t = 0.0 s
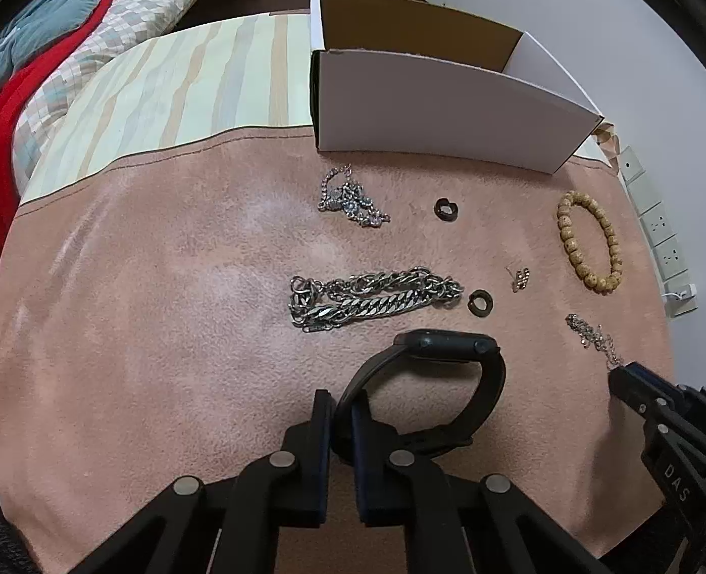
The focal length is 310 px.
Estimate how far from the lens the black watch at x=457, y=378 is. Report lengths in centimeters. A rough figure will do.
Maybe 13 centimetres.

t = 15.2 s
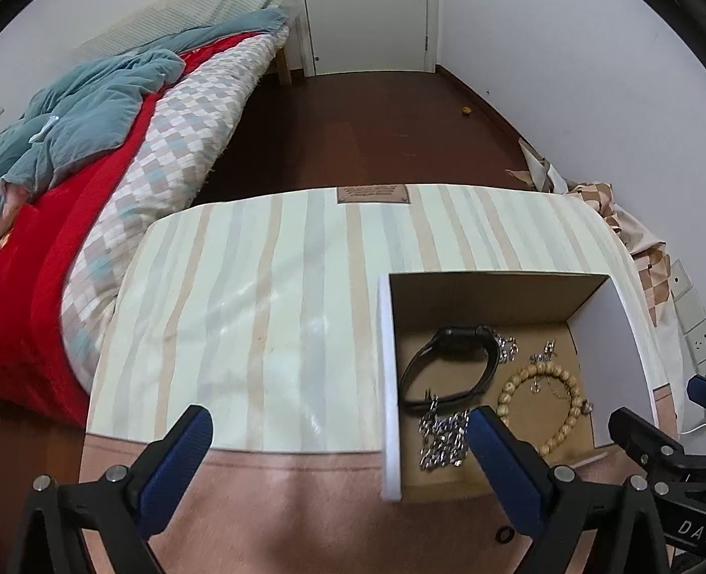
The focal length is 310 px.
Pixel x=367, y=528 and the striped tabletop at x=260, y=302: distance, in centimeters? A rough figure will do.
Just about 19 centimetres.

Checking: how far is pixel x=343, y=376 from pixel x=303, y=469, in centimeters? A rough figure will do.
7 centimetres or so.

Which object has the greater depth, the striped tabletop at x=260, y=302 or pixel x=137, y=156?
That would be pixel x=137, y=156.

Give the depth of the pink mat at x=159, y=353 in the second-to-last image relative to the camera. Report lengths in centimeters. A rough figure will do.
12 centimetres, roughly.

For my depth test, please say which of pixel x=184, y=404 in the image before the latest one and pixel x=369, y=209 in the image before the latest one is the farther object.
That would be pixel x=369, y=209 in the image before the latest one.

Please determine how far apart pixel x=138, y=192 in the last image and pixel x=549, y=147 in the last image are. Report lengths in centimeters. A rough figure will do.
Looks like 132 centimetres.

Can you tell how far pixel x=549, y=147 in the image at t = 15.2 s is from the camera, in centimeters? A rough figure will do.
Approximately 96 centimetres.

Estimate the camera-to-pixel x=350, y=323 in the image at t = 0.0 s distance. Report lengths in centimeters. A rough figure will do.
Maybe 14 centimetres.

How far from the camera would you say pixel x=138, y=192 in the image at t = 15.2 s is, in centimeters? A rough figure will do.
Looks like 33 centimetres.

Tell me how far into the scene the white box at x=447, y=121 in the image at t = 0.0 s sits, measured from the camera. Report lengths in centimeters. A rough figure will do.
Looks like 14 centimetres.

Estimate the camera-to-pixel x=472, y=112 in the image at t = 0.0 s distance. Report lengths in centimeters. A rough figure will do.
That's 14 centimetres.

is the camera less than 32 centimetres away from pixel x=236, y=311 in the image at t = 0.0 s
yes

